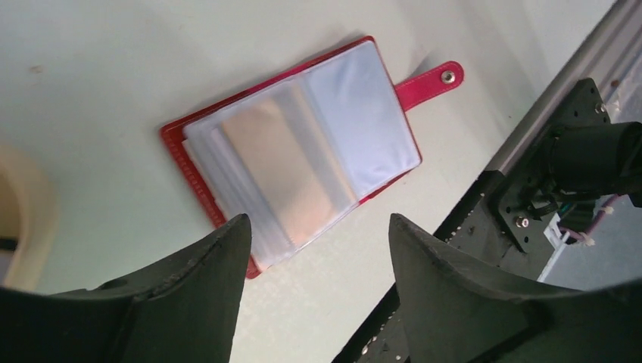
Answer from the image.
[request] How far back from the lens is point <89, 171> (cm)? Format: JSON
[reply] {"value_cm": 16.9}
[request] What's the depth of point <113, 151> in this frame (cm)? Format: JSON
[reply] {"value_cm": 17.3}
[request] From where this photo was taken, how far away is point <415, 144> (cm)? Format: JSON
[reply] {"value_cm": 24.0}
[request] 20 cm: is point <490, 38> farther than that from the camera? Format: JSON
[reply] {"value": true}
